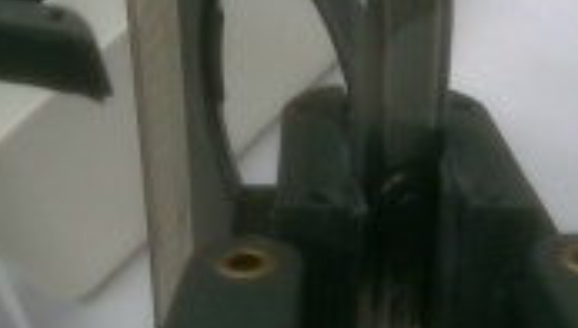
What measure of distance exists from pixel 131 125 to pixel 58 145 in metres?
0.032

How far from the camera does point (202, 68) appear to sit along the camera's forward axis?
11.9 cm

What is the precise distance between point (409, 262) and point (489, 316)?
0.012m

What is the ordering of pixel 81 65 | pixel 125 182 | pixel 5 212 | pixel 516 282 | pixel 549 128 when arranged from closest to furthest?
pixel 516 282
pixel 81 65
pixel 549 128
pixel 5 212
pixel 125 182

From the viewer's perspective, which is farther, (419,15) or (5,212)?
(5,212)

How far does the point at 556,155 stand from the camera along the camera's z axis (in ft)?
0.897

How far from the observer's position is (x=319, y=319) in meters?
0.075

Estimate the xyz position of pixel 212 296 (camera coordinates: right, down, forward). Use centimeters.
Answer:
(-0.6, 1.1, 6.3)

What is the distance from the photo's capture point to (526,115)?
0.293m

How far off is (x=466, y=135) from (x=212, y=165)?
5.7cm

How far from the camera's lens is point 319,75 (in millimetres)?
367

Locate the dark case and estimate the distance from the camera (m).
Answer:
(165, 82), 0.132 m

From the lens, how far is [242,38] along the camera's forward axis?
1.093 feet

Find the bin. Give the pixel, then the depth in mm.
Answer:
(105, 148), 320 mm

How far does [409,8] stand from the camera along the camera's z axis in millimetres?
73

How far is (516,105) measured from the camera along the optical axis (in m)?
0.299

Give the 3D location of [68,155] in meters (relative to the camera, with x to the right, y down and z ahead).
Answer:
(-0.093, -0.004, 0.312)

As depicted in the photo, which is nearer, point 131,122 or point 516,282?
point 516,282
